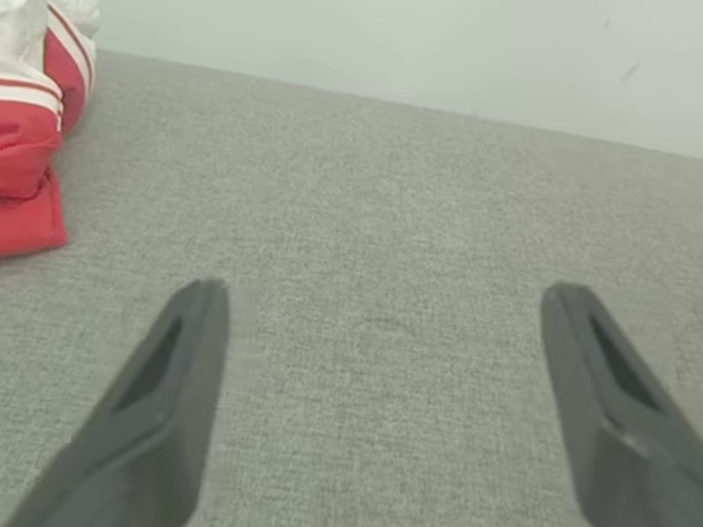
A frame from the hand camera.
Operator: Tell me the distance from the viewpoint to the spot at pixel [513, 23]. Give it in m. A rough figure will do. Digits only.
Robot: 0.64
Operator: Tell me the distance from the viewpoint to the spot at pixel [283, 296]. Give it in m. A rough figure will do. Digits only.
Robot: 0.28
Operator: Tell me the distance from the viewpoint to the spot at pixel [551, 228]. Give it in m. A rough figure will do. Digits only.
Robot: 0.36
